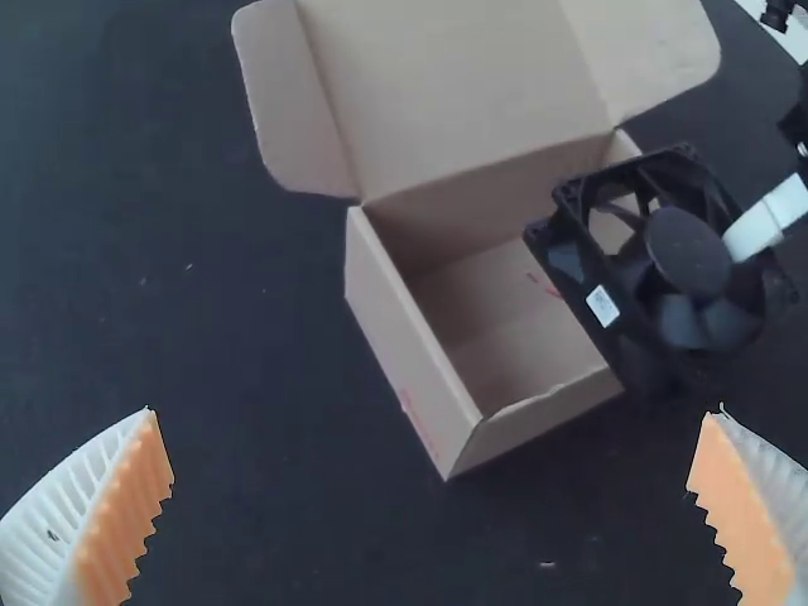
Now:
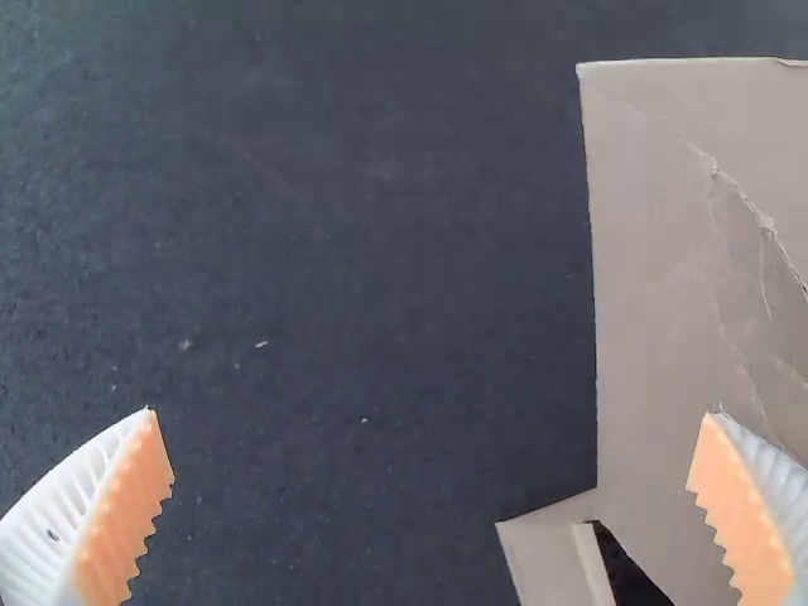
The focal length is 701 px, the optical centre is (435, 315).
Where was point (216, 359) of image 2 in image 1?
[163, 282]
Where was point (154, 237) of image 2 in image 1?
[109, 230]
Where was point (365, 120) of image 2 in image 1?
[223, 132]
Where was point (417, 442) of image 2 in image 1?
[299, 293]
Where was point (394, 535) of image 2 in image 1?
[300, 351]
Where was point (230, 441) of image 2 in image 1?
[181, 325]
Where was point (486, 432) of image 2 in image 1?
[343, 276]
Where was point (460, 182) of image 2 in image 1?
hidden
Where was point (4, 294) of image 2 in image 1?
[16, 293]
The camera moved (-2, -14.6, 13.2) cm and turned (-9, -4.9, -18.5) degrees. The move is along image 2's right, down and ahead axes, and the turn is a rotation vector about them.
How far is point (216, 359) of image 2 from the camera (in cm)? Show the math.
Match in image 1: (163, 282)
Lens distortion: too large to triangulate
Estimated depth ≈ 26.9 cm
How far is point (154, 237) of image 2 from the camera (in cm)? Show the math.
Match in image 1: (109, 230)
Lens distortion: too large to triangulate
Estimated depth ≈ 27.9 cm
